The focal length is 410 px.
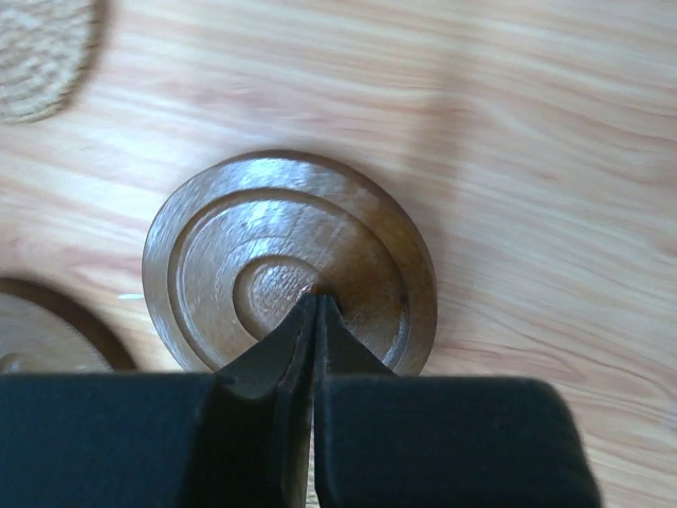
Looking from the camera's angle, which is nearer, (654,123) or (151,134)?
(654,123)

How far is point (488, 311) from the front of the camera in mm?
142

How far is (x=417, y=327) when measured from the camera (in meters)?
0.14

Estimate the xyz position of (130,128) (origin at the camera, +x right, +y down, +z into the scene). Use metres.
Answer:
(-0.071, -0.043, 0.142)

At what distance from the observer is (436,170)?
12.6 centimetres

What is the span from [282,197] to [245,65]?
1.66 inches

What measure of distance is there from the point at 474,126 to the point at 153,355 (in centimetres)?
16.1

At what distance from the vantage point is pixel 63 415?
3.1 cm

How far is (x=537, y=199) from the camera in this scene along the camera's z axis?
12.5 cm

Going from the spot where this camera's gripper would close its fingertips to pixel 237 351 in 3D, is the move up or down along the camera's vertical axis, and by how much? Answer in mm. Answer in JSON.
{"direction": "down", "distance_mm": 20}

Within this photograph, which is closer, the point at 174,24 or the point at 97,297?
the point at 174,24

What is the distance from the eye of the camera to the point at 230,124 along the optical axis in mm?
135

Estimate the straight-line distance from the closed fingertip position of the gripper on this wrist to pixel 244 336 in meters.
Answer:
0.03

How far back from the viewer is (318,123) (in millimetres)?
127

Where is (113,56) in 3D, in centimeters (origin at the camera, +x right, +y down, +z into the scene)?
(-7.2, -6.3, 13.3)

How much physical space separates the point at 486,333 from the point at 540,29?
96mm

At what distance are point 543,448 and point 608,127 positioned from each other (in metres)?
0.12

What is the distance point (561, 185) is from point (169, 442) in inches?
5.00

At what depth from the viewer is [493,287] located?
138 mm

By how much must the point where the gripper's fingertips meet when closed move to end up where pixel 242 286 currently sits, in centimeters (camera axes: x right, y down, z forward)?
(-2.8, -0.7, 0.2)

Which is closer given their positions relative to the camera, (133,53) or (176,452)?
(176,452)

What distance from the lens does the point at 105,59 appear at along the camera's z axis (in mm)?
133

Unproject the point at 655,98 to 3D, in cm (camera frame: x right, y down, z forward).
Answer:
(8.6, -4.1, 11.0)

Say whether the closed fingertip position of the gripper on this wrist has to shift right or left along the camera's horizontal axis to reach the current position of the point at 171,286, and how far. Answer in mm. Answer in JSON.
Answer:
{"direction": "left", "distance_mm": 56}

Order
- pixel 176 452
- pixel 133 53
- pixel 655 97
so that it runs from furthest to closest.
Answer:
pixel 133 53 > pixel 655 97 > pixel 176 452

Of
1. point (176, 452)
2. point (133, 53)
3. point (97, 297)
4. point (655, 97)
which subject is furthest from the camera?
point (97, 297)

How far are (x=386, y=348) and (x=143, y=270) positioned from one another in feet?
0.32
